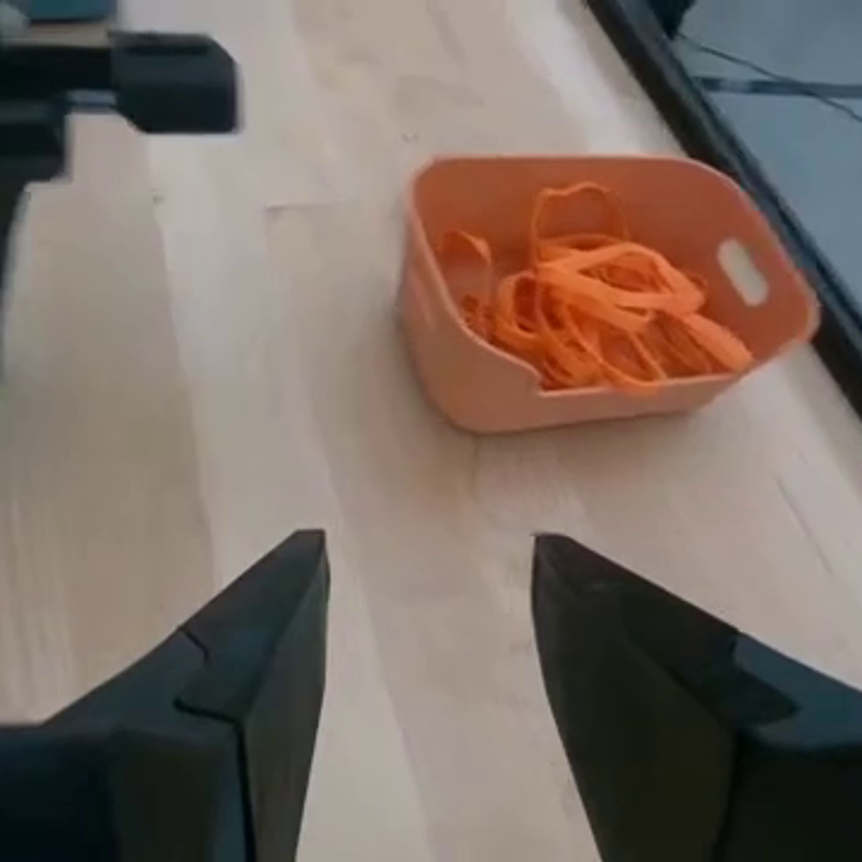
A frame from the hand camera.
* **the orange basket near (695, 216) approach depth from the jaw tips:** 261 millimetres
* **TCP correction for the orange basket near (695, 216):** right 138 millimetres, up 24 millimetres
